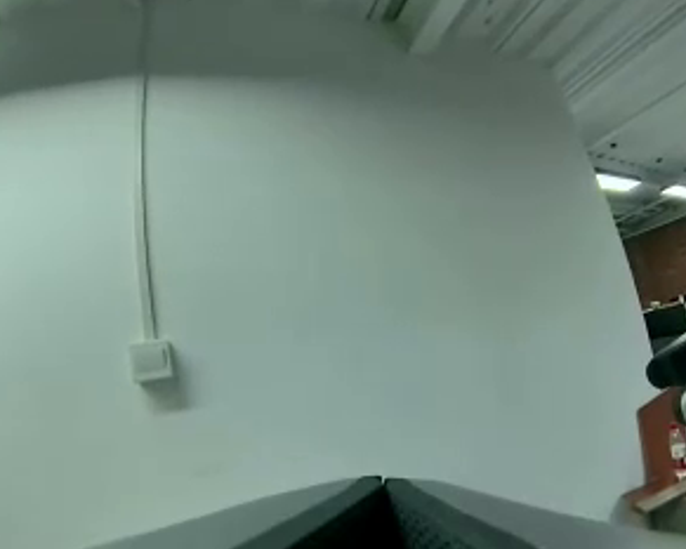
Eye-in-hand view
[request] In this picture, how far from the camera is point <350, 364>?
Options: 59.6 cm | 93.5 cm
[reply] 93.5 cm
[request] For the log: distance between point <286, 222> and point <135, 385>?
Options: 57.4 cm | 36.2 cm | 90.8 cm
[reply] 57.4 cm
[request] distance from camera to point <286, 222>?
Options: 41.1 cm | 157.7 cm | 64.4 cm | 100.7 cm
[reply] 100.7 cm
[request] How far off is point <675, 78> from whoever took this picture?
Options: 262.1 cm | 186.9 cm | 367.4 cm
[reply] 186.9 cm
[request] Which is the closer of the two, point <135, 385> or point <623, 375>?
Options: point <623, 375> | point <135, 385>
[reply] point <135, 385>
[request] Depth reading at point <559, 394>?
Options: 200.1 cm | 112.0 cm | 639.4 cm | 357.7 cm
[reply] 112.0 cm
